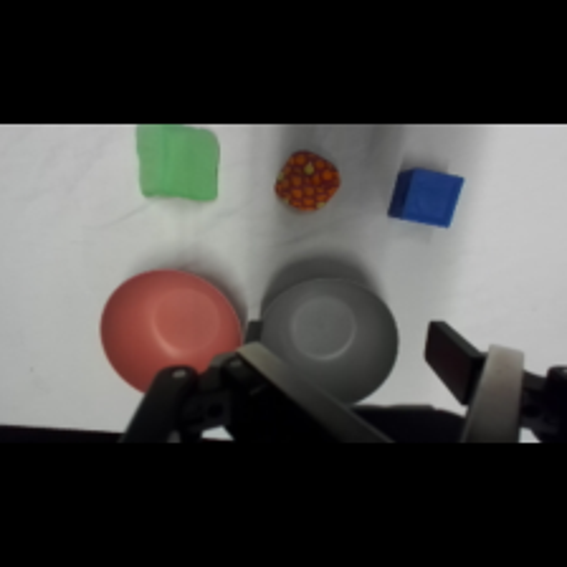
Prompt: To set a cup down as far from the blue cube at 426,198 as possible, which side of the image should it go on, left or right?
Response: left

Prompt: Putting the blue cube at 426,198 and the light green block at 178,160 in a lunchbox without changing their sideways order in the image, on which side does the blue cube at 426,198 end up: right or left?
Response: right

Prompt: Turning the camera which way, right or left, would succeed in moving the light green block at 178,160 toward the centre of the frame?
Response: left

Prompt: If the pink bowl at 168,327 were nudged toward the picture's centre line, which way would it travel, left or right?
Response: right

